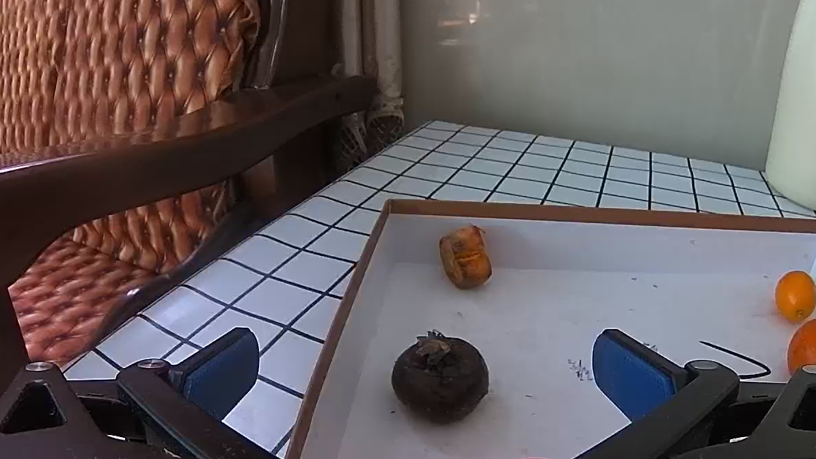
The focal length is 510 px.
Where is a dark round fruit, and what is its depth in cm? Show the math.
Position in the image: (441, 377)
Opposite edges: (406, 349), (476, 404)
Size in the image = √((476 − 406)² + (404 − 349)²) = 89 px
Actual size ≈ 3.9 cm
Depth = focal length × actual size ÷ size in the image = 510 × 3.9 ÷ 89 = 22.3 cm
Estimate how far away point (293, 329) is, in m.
0.28
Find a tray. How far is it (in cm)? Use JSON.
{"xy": [684, 282], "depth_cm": 31.0}
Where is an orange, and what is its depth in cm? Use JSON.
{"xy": [794, 294], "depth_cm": 25.6}
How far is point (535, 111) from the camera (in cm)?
65.1
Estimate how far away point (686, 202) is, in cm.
43.6
